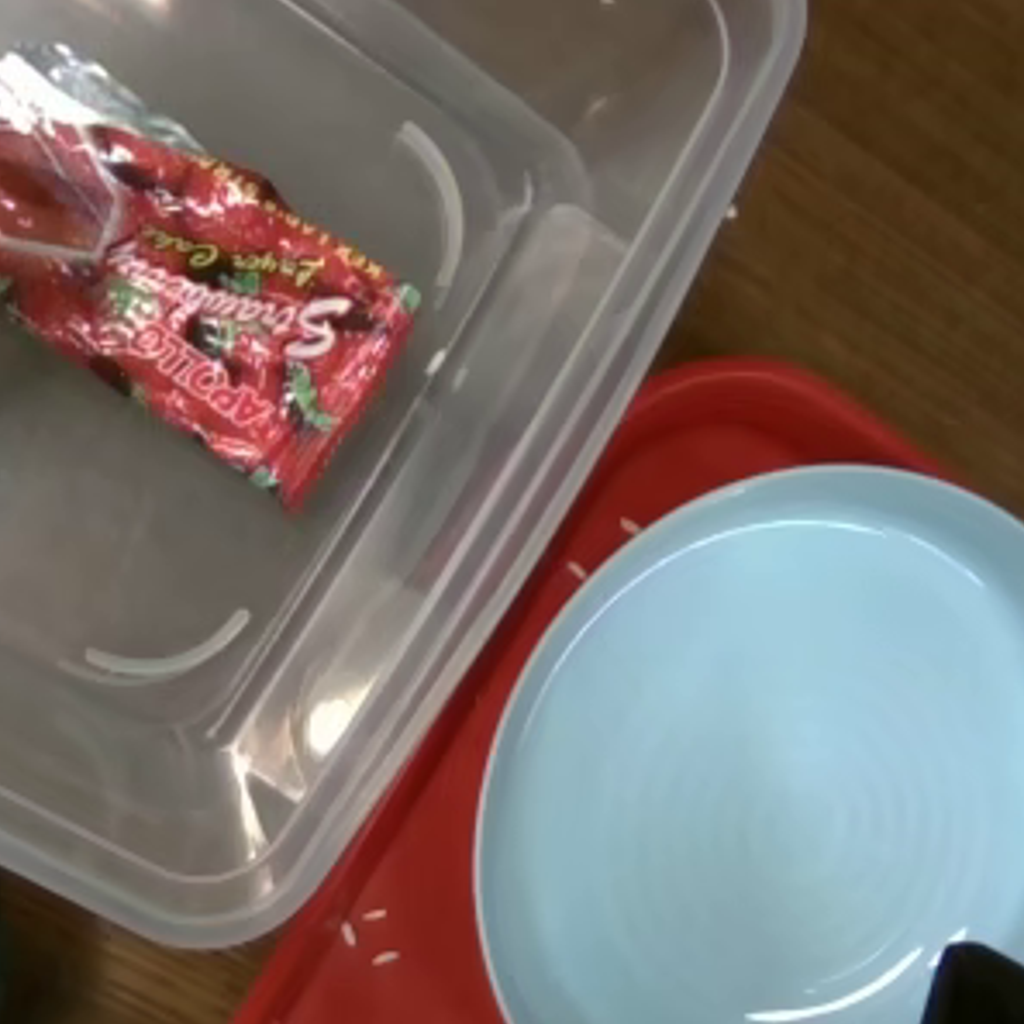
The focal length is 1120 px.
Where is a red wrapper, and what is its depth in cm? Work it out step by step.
Position in the image: (136, 246)
Opposite edges: (104, 376), (240, 169)
Apparent size = √((240 − 104)² + (376 − 169)²) = 248 px
Actual size ≈ 5.2 cm
Distance from the camera = focal length × actual size ÷ apparent size = 1120 × 5.2 ÷ 248 = 23.5 cm
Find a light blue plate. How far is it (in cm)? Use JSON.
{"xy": [825, 780], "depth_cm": 29.4}
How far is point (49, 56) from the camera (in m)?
0.227
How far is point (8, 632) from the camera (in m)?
0.254
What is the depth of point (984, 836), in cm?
30.4
